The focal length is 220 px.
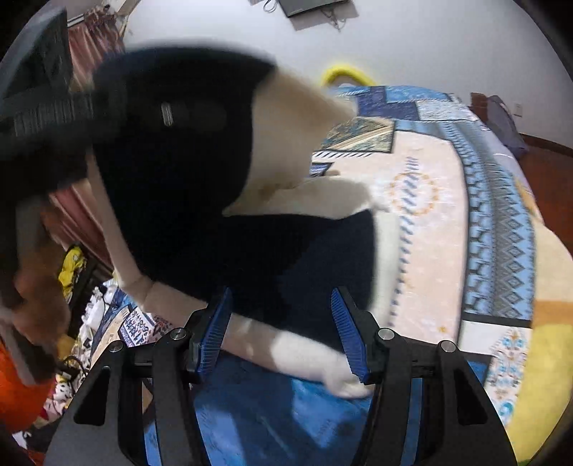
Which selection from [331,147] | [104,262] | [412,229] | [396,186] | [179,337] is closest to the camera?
[179,337]

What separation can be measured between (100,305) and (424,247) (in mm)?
974

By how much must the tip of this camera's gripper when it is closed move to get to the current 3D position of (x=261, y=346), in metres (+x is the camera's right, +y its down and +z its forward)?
(-0.013, 0.034, 0.003)

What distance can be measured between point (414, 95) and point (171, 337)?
686 millimetres

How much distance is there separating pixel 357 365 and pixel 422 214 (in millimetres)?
173

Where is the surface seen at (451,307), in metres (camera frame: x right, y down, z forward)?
(0.142, 0.057, 0.135)

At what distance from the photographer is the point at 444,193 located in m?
0.18

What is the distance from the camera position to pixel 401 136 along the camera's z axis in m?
0.27

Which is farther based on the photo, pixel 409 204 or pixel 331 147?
pixel 331 147

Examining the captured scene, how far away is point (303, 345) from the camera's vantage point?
12.1 centimetres

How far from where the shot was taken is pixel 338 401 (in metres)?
0.11

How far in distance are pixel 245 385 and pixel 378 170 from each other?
247mm

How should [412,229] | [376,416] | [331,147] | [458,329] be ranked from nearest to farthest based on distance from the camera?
[376,416] → [458,329] → [412,229] → [331,147]

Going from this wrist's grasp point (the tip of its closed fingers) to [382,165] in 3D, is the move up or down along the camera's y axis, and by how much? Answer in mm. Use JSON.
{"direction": "up", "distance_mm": 123}

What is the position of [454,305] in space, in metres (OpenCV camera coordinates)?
(0.145, 0.056, 0.135)

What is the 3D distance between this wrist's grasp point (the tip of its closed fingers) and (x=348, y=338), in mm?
53

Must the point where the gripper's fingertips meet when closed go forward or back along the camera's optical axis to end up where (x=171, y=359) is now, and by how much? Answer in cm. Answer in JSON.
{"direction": "back", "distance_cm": 6.9}

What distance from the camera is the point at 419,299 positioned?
152 millimetres

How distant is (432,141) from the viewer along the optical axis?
242mm

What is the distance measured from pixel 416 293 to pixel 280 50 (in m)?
1.56

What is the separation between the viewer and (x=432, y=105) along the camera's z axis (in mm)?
372

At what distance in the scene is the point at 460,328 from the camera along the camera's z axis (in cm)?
12.2

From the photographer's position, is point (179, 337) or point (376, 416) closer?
point (376, 416)

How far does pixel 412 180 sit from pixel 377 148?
0.09 m

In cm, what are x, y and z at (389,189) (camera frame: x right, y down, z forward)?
(11.2, -5.0, 20.2)

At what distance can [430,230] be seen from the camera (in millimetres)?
172

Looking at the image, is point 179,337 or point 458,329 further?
point 458,329
